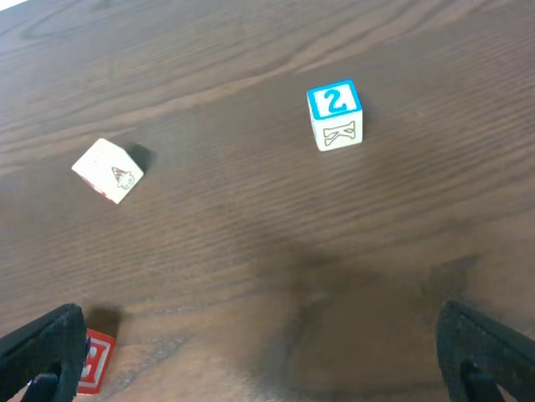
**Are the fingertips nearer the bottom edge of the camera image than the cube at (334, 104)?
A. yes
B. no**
A

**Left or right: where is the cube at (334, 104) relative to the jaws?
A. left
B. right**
B

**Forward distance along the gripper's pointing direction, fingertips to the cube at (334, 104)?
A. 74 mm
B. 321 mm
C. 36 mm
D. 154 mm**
D

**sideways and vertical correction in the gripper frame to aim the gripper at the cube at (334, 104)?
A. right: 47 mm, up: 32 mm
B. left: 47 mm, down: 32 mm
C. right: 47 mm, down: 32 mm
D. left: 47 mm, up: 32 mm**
A

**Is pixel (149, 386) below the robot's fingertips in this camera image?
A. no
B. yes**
B

